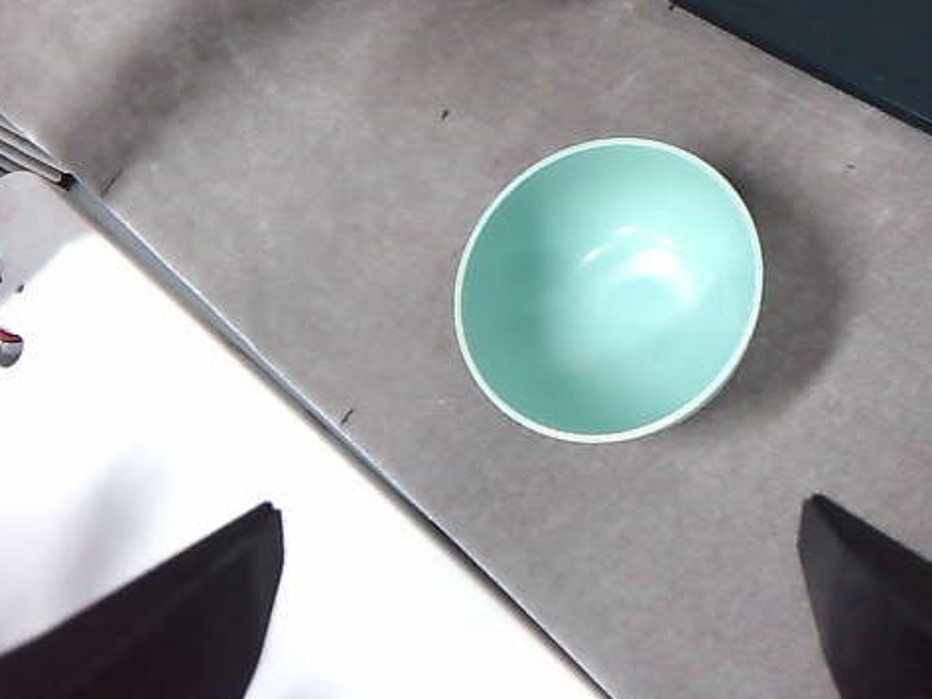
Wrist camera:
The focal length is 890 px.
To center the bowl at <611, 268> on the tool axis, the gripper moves 3.1cm to the right and 5.1cm down.
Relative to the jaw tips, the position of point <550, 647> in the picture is lower.
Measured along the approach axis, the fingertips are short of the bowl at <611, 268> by 26.8cm.
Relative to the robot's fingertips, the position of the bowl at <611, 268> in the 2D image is higher.
